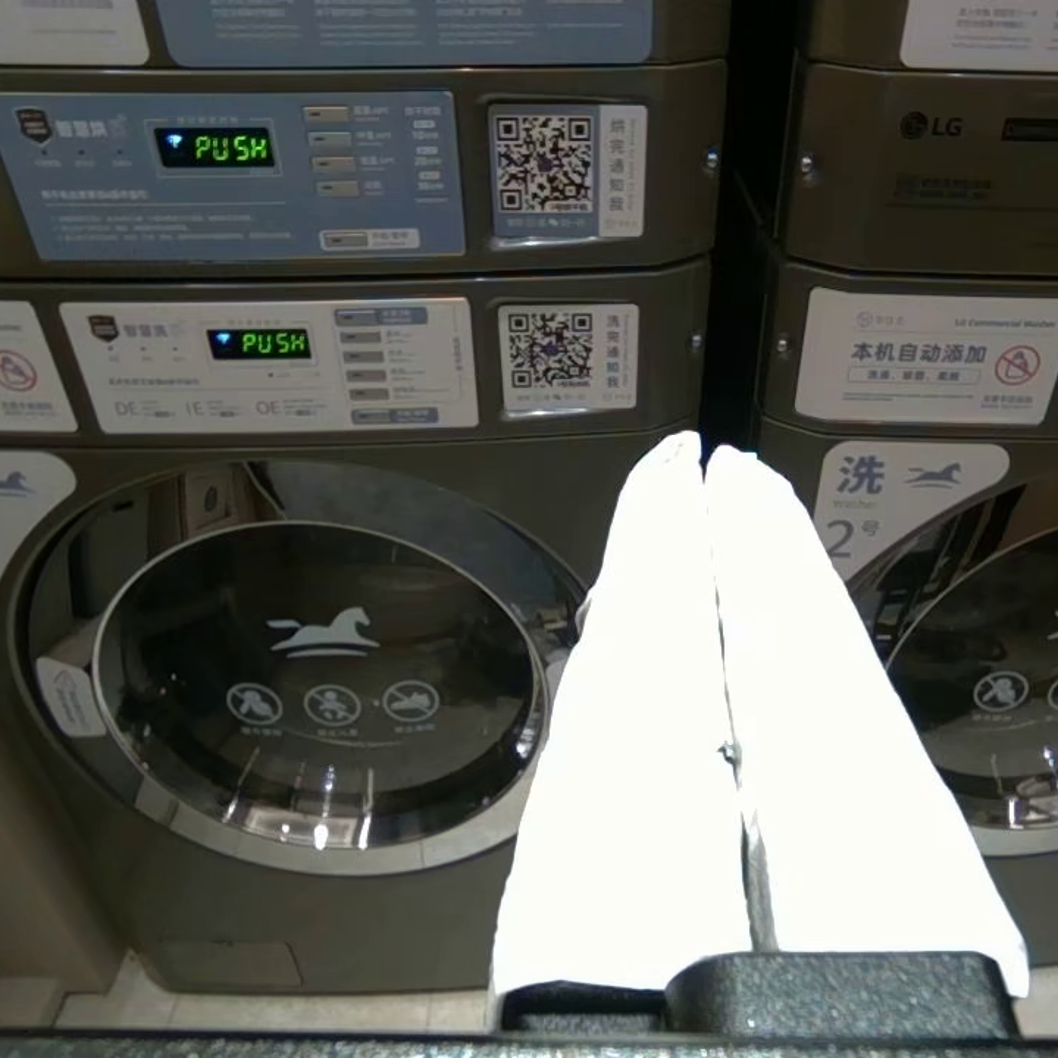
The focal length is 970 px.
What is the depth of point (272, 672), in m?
0.918
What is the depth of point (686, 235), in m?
0.671
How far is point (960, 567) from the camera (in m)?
0.851
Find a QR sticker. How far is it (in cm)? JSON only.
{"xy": [545, 141], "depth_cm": 61.1}
